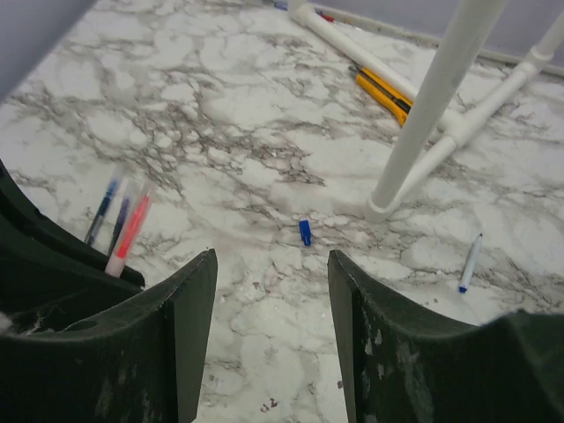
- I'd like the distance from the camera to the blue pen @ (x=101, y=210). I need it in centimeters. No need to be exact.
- 48 cm
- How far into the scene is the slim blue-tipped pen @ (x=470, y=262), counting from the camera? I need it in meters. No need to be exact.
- 0.44 m
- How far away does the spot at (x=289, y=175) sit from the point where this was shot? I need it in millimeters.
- 504 mm
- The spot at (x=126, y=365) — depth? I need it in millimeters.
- 68 mm
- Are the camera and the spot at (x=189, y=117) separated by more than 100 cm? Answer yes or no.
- no
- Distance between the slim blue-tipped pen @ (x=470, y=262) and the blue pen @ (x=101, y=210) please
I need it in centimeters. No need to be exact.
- 50 cm
